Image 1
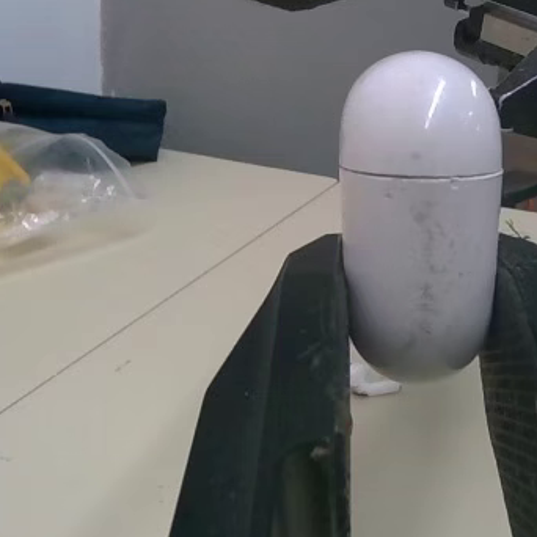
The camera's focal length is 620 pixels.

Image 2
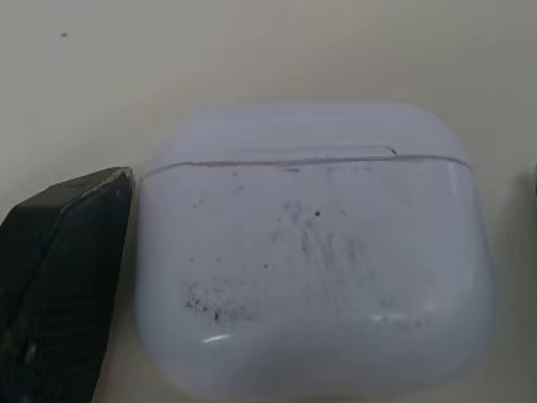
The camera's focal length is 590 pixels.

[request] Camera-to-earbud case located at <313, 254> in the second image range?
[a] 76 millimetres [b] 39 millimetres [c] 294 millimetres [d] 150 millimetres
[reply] a
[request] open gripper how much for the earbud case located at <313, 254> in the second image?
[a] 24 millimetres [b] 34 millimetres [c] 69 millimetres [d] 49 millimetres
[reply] d
